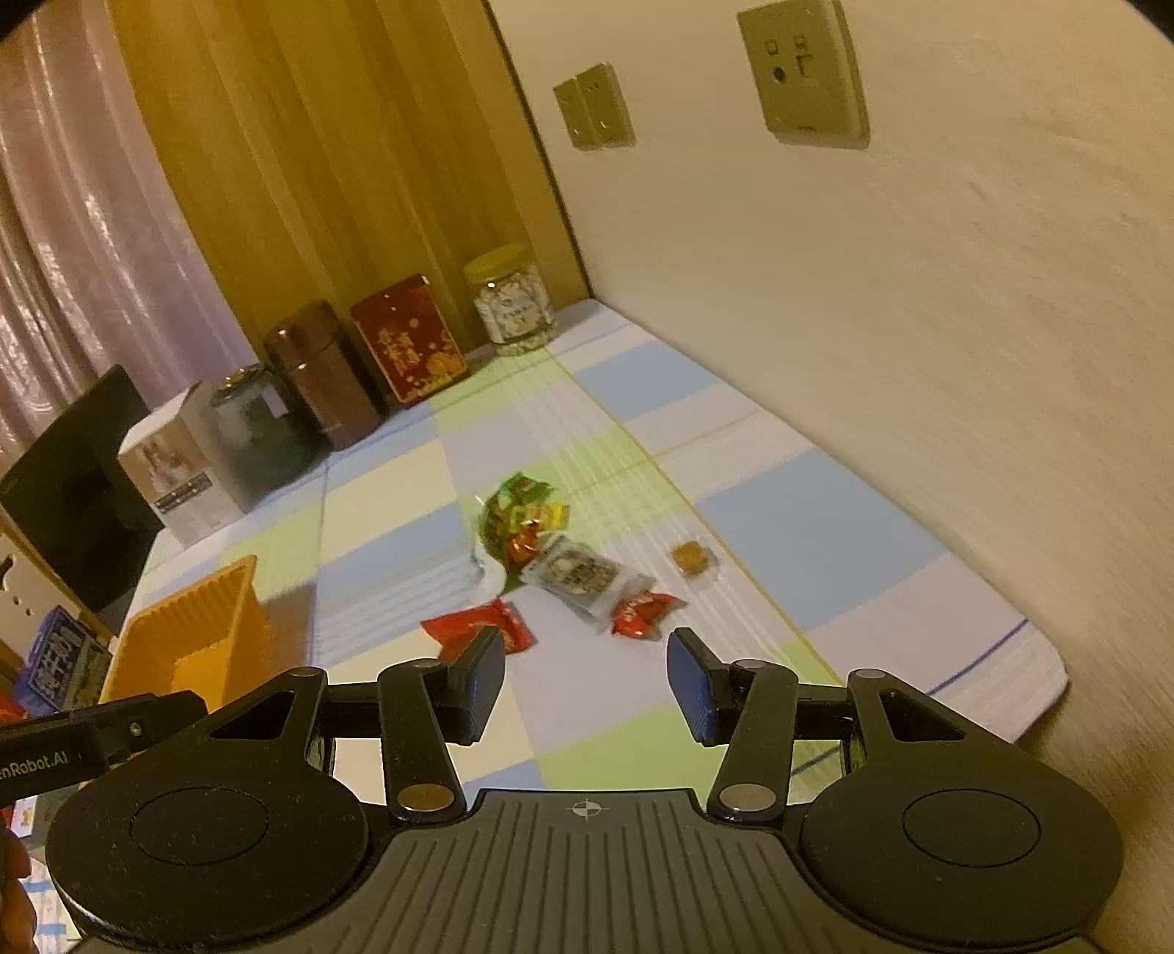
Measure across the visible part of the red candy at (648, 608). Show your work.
Physical size: about 3.1 cm
Edges: (643, 638), (652, 592)
Size in the image = sqrt((652 - 643)^2 + (638 - 592)^2) = 47 px
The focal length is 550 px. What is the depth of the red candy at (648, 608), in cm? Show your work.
Depth = focal length * physical size / size in the image = 550 * 3.1 / 47 = 36.3 cm
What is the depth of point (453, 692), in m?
0.095
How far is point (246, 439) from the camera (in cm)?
65.7
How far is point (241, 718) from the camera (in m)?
0.070
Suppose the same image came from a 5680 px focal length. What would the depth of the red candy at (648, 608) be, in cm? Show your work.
Depth = focal length * physical size / size in the image = 5680 * 3.1 / 47 = 374.6 cm
